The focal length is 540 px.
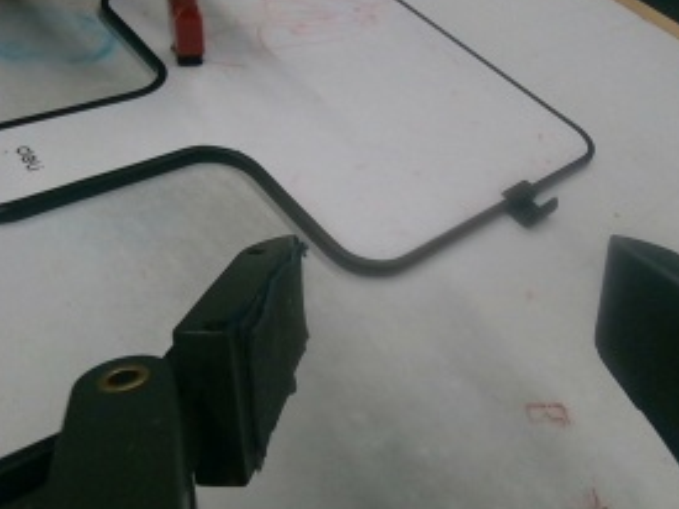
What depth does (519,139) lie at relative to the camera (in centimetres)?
24.3

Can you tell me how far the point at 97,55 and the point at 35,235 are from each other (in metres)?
0.103

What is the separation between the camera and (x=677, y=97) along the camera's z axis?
31.4 centimetres

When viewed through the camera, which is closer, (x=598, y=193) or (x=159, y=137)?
(x=159, y=137)

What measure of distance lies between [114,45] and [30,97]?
4.8cm

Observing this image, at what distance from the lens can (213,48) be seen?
25.1cm

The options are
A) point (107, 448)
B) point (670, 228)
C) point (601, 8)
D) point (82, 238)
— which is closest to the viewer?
point (107, 448)

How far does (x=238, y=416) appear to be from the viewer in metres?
0.073

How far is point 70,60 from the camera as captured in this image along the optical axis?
23.3cm

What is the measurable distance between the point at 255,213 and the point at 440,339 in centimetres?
7.7

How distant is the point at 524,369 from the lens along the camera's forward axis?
166 mm

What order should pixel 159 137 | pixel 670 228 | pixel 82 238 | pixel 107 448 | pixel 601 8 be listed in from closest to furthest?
pixel 107 448, pixel 82 238, pixel 159 137, pixel 670 228, pixel 601 8

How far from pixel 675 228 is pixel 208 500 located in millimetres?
219

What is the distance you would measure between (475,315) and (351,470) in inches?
2.67

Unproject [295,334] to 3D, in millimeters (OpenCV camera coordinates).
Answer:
(-7, 14, 96)

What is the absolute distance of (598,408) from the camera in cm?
16.0

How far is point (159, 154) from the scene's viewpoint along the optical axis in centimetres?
19.9

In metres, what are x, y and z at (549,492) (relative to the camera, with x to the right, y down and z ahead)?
(0.058, 0.066, 0.141)

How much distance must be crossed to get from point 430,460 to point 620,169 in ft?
0.608

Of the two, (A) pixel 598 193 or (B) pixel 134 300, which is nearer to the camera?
(B) pixel 134 300

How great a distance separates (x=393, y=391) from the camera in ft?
0.507

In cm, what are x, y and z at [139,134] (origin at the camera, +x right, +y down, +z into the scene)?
(-7.1, -4.3, 20.4)

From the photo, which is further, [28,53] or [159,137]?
[28,53]
